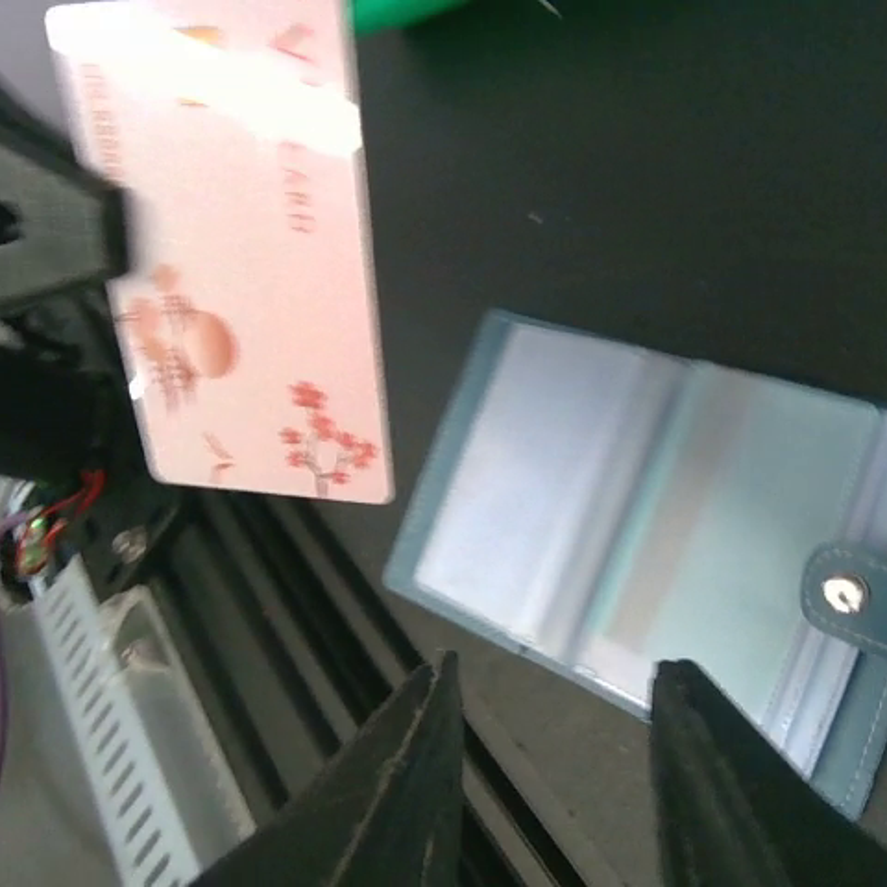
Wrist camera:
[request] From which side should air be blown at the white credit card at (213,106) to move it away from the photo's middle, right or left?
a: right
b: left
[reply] a
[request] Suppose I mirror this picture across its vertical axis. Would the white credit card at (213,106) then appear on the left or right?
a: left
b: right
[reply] b
